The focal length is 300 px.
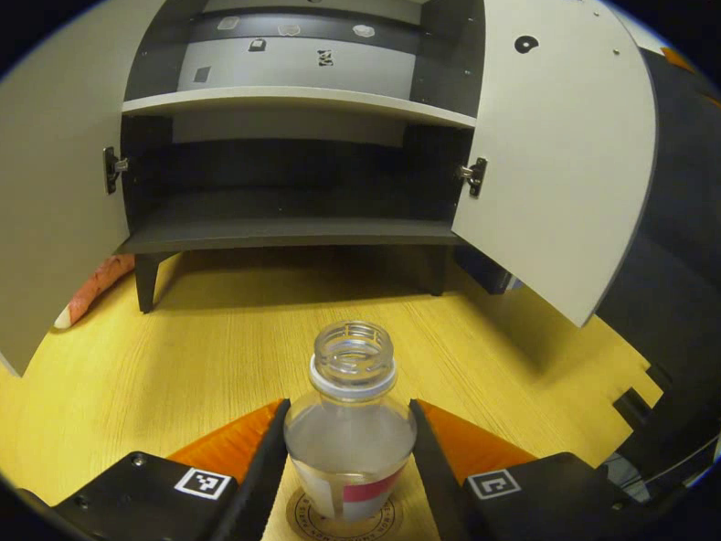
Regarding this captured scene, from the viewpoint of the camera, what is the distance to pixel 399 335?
1.149ft

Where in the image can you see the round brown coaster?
(324,528)

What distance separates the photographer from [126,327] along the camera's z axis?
29.1 centimetres

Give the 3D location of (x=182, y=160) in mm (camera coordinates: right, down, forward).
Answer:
(-329, -240, 437)

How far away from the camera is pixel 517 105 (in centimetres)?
24.9

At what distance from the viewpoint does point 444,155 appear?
1.321 ft

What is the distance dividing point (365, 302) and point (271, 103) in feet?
1.10

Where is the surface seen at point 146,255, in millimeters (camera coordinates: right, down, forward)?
(-272, -26, 301)

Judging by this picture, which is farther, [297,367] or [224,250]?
[224,250]

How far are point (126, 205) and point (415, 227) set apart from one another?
0.36 meters

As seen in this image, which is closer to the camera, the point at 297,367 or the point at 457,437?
the point at 457,437

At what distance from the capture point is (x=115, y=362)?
239 millimetres

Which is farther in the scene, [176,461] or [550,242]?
[550,242]

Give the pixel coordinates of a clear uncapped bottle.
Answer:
(351, 426)

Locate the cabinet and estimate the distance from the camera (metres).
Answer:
(295,225), 0.341 metres

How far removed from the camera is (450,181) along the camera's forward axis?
0.40 meters

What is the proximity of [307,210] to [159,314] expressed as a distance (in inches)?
10.40

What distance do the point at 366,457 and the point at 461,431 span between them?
4.3cm

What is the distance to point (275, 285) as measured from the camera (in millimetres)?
414

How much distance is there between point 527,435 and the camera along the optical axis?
22.3 cm
